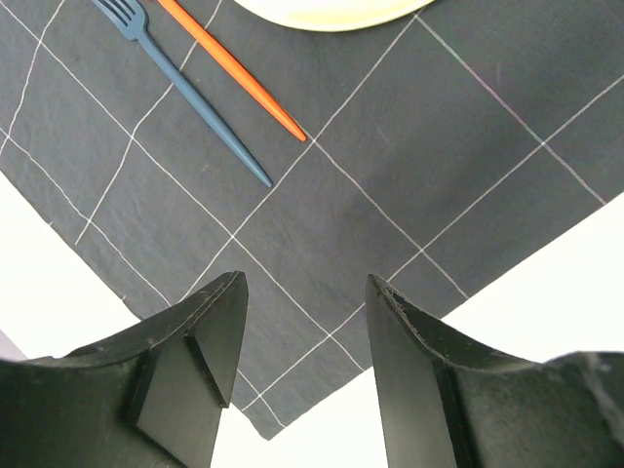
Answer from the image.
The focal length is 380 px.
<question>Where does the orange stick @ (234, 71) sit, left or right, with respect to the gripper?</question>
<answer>Left.</answer>
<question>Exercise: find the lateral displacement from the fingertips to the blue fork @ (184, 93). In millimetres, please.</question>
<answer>Left by 83 millimetres.</answer>
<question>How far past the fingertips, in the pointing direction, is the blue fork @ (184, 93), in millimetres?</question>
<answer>146 millimetres.</answer>
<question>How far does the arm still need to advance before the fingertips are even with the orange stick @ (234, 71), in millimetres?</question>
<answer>144 millimetres.</answer>
